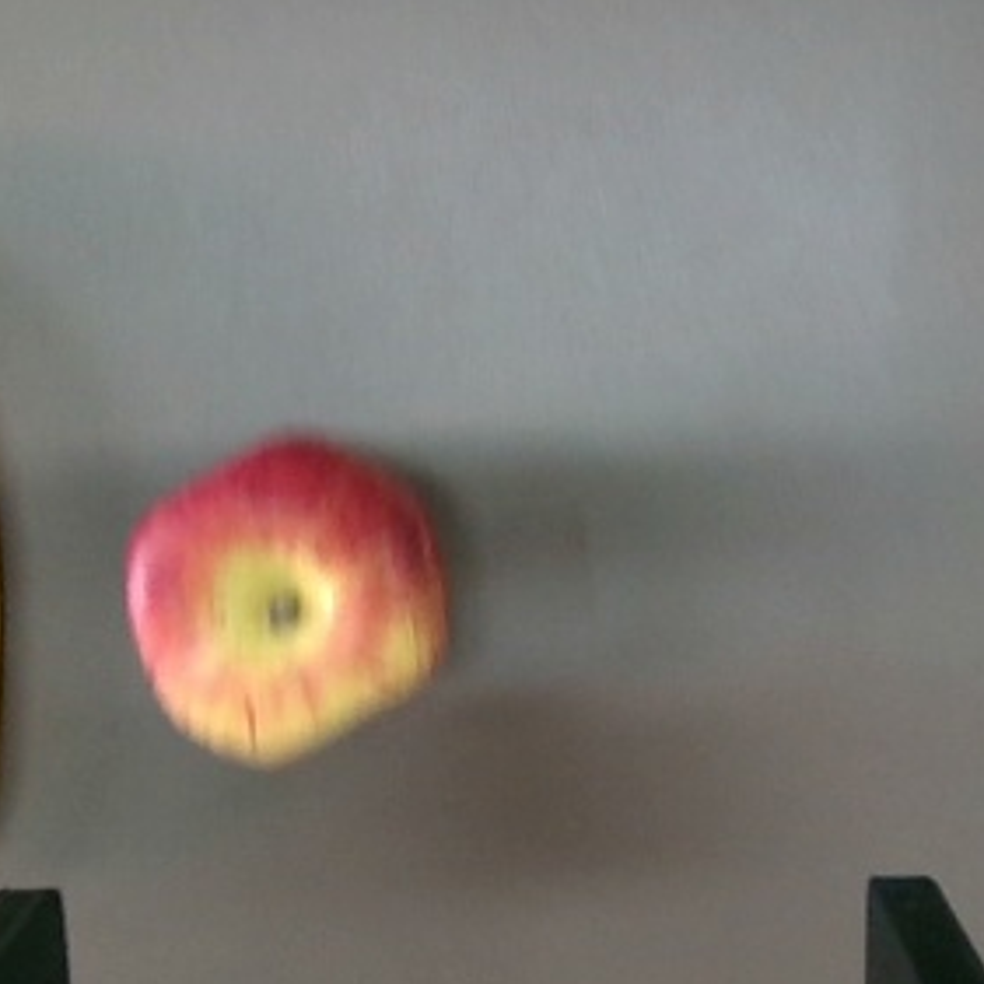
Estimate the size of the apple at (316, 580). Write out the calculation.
Actual size: about 6.7 cm
Edge pixels: (147, 671), (428, 521)
Size in pixels = sqrt((428 - 147)^2 + (671 - 521)^2) = 319 px
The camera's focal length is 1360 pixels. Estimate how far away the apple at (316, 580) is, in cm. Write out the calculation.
Depth = focal length * actual size / size in pixels = 1360 * 6.7 / 319 = 28.6 cm
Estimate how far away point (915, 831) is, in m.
0.346
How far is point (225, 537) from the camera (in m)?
0.286
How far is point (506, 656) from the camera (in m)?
0.343
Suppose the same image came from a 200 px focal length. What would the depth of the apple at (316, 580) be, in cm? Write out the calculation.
Depth = focal length * actual size / size in pixels = 200 * 6.7 / 319 = 4.2 cm
